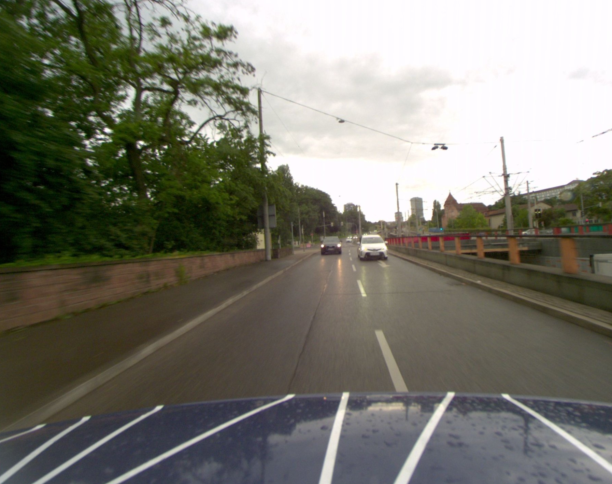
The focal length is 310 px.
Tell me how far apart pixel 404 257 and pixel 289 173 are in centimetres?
6295

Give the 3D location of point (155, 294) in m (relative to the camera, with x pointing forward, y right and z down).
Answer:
(9.92, -4.32, 1.55)

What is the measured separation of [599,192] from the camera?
6763 centimetres

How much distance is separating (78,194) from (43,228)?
1107 mm

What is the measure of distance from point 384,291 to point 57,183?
9771 mm

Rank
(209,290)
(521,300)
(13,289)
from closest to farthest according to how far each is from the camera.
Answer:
(13,289), (521,300), (209,290)

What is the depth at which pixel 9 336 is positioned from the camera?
230 inches

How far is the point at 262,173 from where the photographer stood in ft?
69.0

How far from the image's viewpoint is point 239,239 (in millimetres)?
21041

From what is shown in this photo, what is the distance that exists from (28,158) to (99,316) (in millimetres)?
3466

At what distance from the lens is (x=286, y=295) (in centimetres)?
936

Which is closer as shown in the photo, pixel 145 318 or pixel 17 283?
pixel 17 283

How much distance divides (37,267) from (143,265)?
83.8 inches

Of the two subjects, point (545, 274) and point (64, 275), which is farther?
point (545, 274)

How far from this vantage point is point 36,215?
23.7ft

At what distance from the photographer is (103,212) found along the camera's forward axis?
14.3 m

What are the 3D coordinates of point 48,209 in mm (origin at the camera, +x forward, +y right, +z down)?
(8070, -5835, -748)

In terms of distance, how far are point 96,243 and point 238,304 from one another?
17.7ft

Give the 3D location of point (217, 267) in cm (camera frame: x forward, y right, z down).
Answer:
(1455, -380, 115)

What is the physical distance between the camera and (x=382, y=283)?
43.7 feet

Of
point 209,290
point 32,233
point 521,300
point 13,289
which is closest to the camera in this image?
point 13,289

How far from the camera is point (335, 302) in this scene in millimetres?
8008

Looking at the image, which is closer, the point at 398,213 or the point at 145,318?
the point at 145,318
